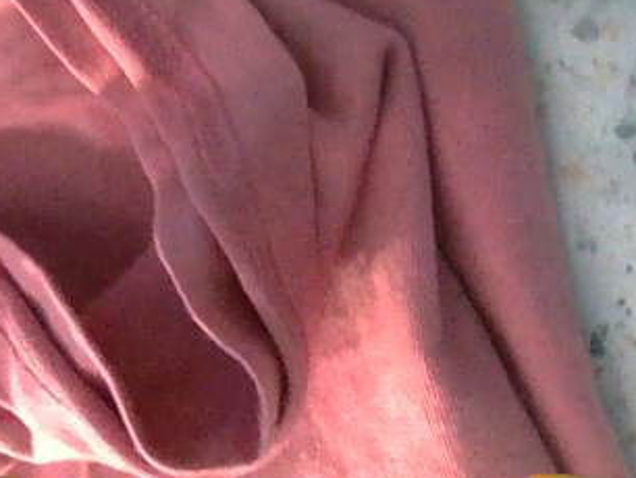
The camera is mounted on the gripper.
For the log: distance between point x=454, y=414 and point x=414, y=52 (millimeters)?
62
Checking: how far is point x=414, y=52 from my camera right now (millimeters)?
143
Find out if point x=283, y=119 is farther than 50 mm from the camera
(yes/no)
Yes
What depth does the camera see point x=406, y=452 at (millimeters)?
141
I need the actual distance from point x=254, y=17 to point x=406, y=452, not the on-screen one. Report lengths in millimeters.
77
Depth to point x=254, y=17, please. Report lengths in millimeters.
129
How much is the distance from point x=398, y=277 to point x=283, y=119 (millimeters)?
32
